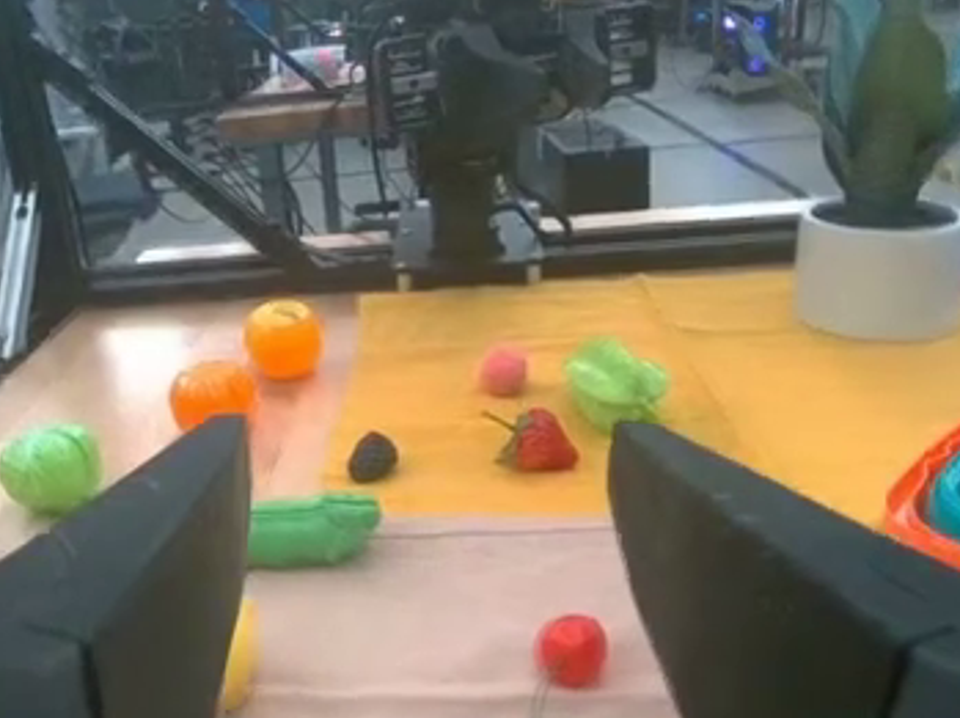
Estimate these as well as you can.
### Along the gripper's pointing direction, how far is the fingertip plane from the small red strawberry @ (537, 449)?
about 31.1 centimetres

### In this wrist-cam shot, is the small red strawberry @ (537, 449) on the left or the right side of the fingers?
right

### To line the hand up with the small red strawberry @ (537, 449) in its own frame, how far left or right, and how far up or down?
right by 8.3 centimetres, then down by 16.5 centimetres

